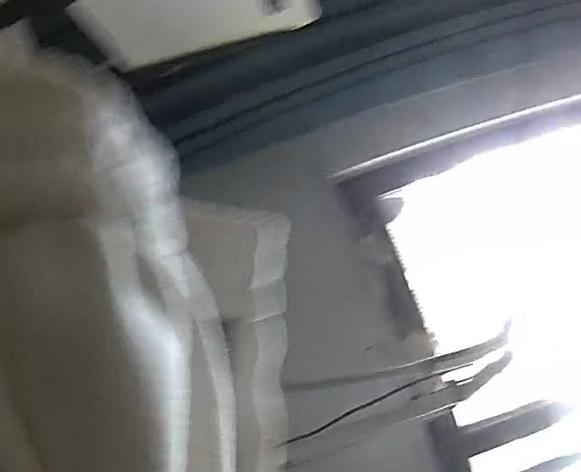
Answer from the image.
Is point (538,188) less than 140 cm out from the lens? No.
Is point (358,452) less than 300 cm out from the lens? Yes.
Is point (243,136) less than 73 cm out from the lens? No.
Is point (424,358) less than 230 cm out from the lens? Yes.
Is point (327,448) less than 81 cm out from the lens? No.
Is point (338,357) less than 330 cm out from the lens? Yes.
